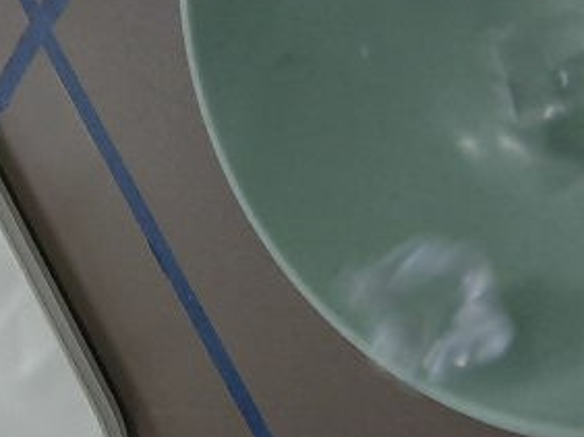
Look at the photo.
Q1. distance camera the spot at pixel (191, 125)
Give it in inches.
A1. The camera sees the spot at pixel (191, 125) at a depth of 11.7 in.

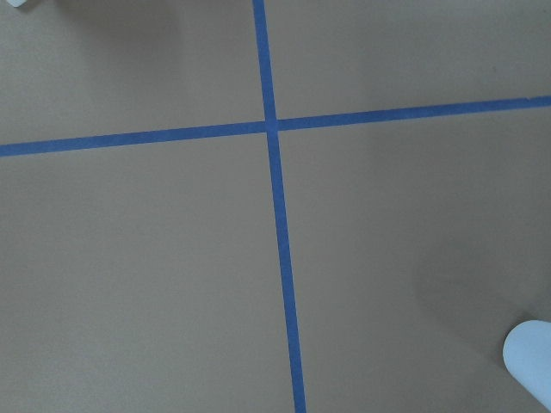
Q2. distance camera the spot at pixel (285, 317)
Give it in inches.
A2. The camera sees the spot at pixel (285, 317) at a depth of 13.8 in.

